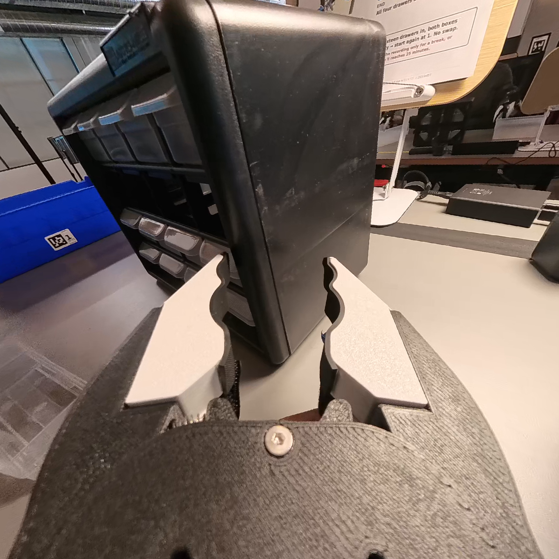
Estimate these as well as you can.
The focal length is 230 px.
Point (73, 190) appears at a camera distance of 604 millimeters.
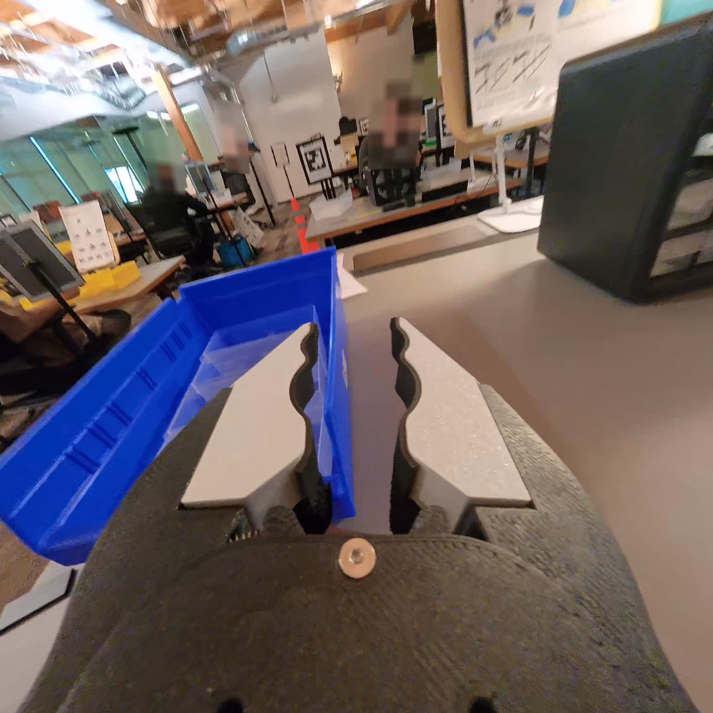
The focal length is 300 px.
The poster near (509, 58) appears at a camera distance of 499 millimeters.
